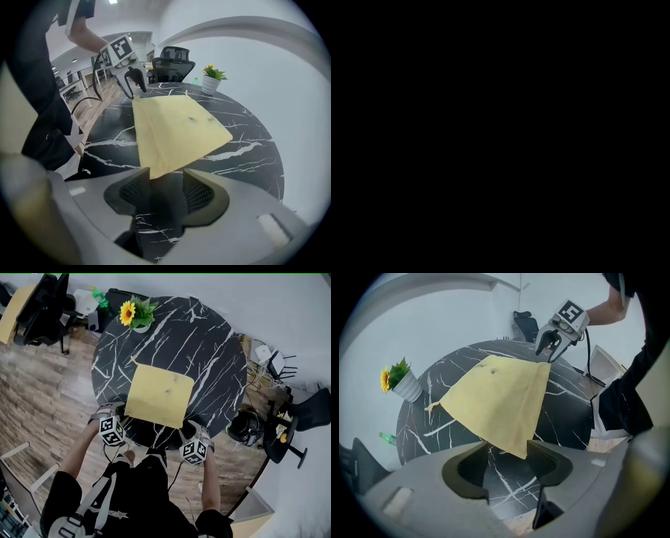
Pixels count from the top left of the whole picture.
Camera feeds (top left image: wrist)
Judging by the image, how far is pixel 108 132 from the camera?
169mm

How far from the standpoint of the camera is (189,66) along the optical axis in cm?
75.8

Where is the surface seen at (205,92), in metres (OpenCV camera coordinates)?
(0.225, -0.225, 0.403)

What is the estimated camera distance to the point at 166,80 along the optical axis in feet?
3.329

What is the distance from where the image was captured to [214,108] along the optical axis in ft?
0.956

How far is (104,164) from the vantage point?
0.387 ft

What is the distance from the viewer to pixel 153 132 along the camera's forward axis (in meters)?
0.182

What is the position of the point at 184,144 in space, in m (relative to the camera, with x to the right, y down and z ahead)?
(0.037, 0.030, 0.165)

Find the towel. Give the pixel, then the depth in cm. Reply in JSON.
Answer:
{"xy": [175, 127], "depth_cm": 19.9}

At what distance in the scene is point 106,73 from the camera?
3.058 meters

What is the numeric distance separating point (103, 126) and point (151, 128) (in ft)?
0.455

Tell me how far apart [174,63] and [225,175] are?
3.314 ft

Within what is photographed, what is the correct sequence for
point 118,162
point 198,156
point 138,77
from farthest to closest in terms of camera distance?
point 138,77
point 198,156
point 118,162

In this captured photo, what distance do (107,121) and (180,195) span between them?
25.2 centimetres

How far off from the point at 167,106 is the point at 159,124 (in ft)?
0.303

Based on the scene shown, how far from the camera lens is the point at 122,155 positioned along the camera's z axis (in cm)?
13.5

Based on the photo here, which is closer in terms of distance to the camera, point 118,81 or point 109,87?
point 118,81

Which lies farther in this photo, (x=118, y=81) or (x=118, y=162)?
(x=118, y=81)
